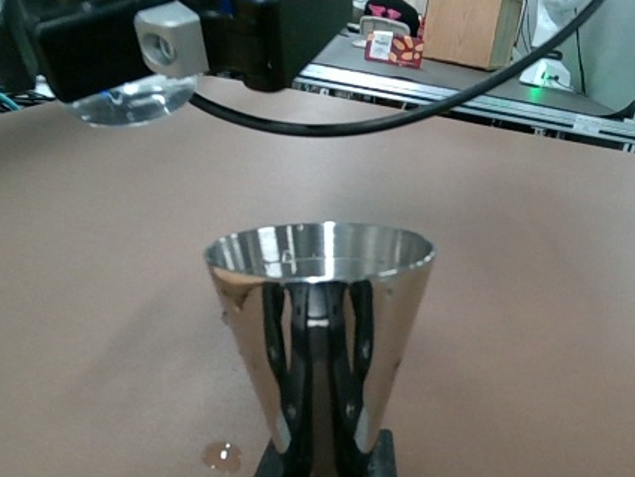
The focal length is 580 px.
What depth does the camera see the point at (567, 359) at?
35 cm
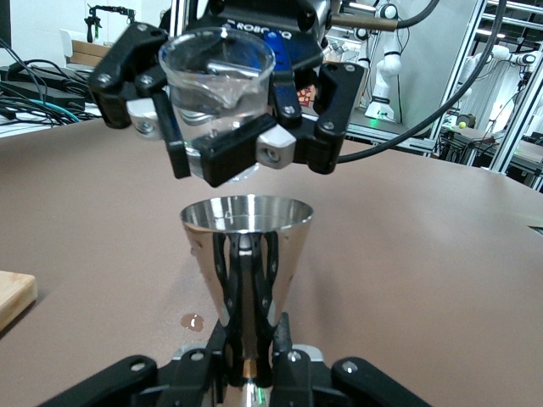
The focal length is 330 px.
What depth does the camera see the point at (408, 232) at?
48 cm
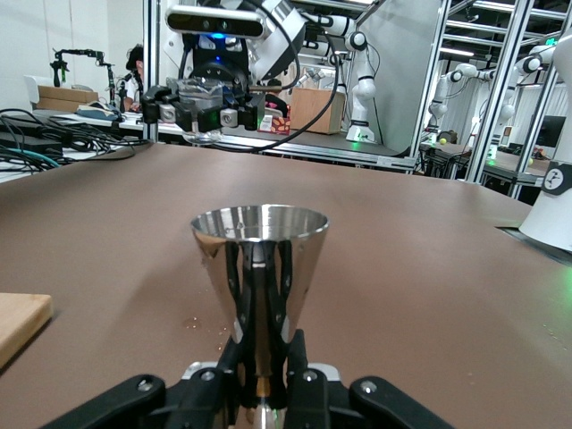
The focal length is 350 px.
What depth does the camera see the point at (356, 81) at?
247 cm
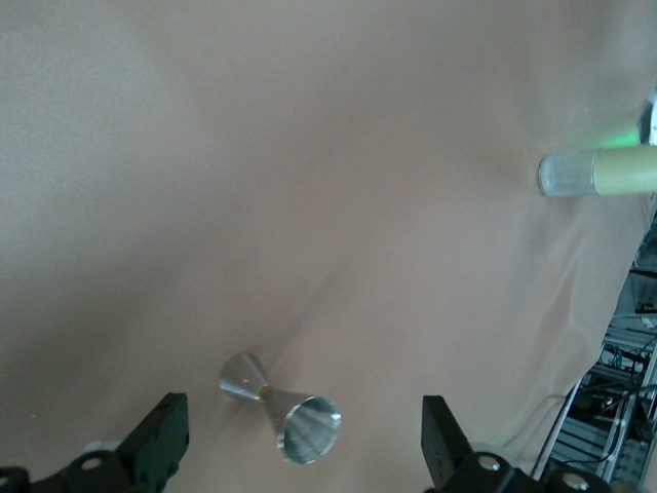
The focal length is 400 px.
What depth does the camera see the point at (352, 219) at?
43 cm
